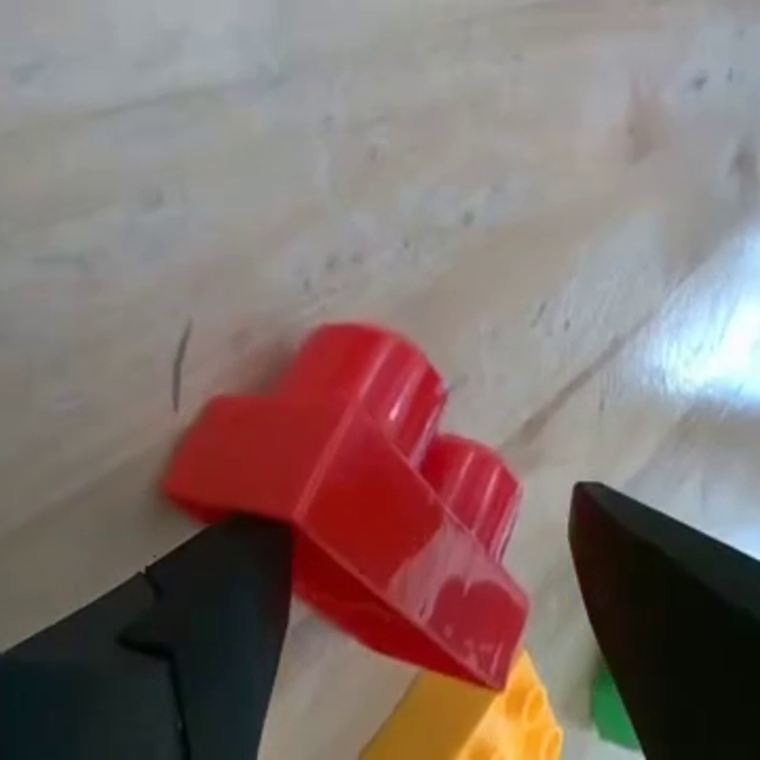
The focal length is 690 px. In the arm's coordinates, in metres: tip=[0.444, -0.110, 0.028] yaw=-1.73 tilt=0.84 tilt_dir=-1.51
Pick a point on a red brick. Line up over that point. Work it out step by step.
Red brick: pixel (349, 497)
Going straight down, the gripper lands at: (427, 506)
Offset right in the image ≈ -0.019 m
Offset up in the image ≈ 0.007 m
Image right, in the arm's axes = (cos(yaw), sin(yaw)) = (cos(-1.73), sin(-1.73)) = (-0.159, -0.987)
Image up, in the arm's axes = (-sin(yaw), cos(yaw)) = (0.987, -0.159)
Move = offset right × image right + offset up × image up = -0.019 × (-0.159, -0.987) + 0.007 × (0.987, -0.159) = (0.010, 0.018) m
Goal = tip + move = (0.444, -0.110) + (0.010, 0.018) = (0.454, -0.092) m
Length of the move = √(0.010² + 0.018²) = 0.021 m
Lined up to begin with (within 0.02 m)? 0.021 ≥ 0.02, so no
